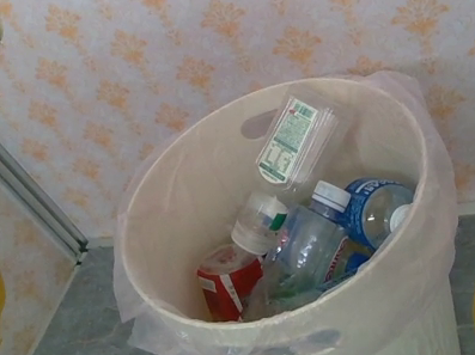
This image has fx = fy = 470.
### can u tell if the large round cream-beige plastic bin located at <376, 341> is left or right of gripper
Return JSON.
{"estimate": "right"}

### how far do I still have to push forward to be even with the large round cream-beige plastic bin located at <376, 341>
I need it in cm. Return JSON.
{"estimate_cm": 14.2}

